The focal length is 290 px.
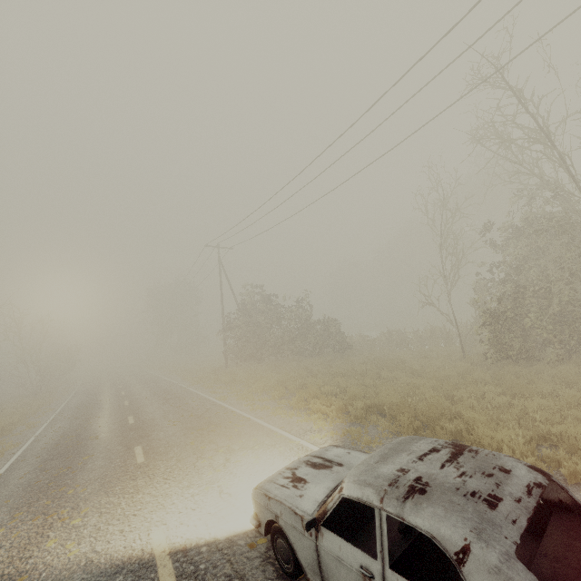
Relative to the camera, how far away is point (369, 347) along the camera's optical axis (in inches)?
984

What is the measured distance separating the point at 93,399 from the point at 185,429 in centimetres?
1443

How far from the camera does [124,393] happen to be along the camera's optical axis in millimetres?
20438

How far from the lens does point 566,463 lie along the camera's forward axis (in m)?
4.86

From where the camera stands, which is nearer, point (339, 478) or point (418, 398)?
point (339, 478)

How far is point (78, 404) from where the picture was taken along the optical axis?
1931 cm

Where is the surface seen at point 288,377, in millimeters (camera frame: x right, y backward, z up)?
(-125, -16016, -4780)

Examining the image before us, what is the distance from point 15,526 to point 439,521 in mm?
7840

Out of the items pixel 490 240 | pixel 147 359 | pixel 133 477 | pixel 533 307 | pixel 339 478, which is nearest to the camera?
pixel 339 478

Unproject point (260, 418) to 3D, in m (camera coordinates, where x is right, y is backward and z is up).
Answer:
(-1.10, -10.54, -4.66)

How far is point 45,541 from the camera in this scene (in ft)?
16.2

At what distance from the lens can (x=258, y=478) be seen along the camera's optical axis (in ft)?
19.4

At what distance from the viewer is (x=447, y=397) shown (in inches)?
373

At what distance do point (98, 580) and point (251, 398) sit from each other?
10304mm

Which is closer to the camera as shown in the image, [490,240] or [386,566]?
[386,566]

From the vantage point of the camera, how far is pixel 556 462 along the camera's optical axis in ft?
17.1

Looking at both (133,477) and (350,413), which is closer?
(133,477)

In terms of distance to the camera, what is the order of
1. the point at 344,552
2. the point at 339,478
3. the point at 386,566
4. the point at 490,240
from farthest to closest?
the point at 490,240 → the point at 339,478 → the point at 344,552 → the point at 386,566

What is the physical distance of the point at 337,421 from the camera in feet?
29.8

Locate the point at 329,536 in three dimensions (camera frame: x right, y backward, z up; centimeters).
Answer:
(38, -283, -240)

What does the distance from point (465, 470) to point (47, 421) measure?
798 inches
